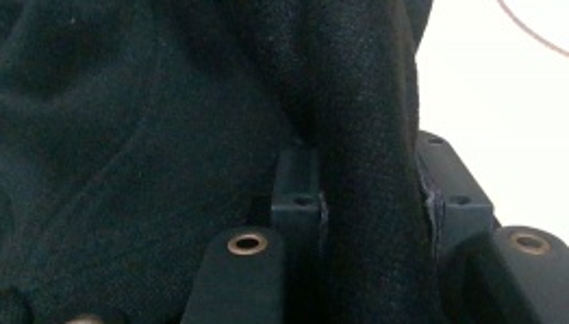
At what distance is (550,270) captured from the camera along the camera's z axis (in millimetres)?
65

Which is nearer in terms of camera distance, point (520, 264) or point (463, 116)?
point (520, 264)

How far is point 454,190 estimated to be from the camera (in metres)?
0.083

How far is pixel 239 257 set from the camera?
7.2 centimetres

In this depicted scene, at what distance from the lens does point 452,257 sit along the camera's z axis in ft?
0.267

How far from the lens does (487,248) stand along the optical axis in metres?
0.072

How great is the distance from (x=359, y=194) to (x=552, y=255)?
0.031m

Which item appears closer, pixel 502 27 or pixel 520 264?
pixel 520 264

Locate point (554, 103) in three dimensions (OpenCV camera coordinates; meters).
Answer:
(0.113, -0.024, 0.189)

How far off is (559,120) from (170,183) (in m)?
0.154

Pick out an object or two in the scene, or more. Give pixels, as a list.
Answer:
- cap (129, 111)

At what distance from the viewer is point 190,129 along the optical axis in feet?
0.519

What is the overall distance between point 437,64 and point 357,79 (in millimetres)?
142

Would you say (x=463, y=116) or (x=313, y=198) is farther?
(x=463, y=116)

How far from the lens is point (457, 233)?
80 mm

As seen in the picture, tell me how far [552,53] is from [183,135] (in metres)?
0.161

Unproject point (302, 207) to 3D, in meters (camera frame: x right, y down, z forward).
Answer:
(0.003, 0.008, 0.080)

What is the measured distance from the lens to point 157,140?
0.159m
